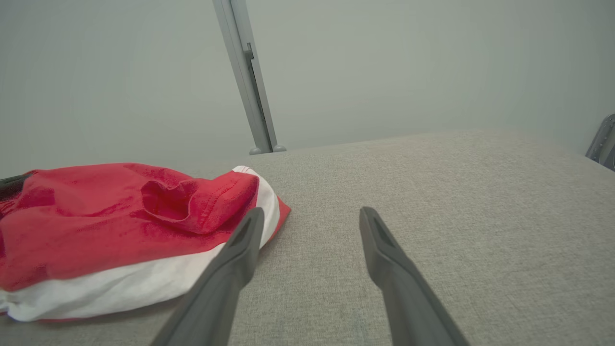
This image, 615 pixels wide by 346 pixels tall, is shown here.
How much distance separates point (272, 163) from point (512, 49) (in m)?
0.660

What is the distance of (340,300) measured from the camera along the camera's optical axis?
156mm

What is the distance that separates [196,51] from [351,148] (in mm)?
485

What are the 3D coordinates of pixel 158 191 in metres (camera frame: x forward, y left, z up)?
(0.179, 0.114, 0.001)

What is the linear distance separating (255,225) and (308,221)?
0.131 meters

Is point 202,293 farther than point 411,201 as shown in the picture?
No

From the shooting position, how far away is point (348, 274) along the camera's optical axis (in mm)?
170

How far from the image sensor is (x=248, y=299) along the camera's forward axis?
16.5 cm

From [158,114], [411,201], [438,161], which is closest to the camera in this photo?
[411,201]

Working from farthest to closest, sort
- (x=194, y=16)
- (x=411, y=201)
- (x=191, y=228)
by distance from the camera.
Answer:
1. (x=194, y=16)
2. (x=411, y=201)
3. (x=191, y=228)

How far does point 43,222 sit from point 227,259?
0.571ft

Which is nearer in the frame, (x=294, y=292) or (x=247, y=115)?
(x=294, y=292)

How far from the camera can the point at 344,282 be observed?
0.166 meters

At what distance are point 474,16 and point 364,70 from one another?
26.4 cm

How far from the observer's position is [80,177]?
0.207 metres

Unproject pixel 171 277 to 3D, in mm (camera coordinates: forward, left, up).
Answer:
(159, 92, -57)

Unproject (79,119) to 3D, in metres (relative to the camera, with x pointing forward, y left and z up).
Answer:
(0.666, 0.663, 0.212)

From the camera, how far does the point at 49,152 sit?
72.4 cm

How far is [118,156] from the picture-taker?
73.5cm

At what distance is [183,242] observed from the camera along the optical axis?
17.3 centimetres

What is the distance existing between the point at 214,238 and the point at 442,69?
0.668 metres

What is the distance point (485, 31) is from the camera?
531 millimetres
